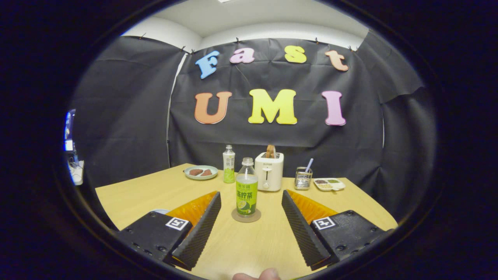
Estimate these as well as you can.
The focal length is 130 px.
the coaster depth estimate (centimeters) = 29
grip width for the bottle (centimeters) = 5
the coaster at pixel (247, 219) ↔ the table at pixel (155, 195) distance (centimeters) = 36
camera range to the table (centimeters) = 33
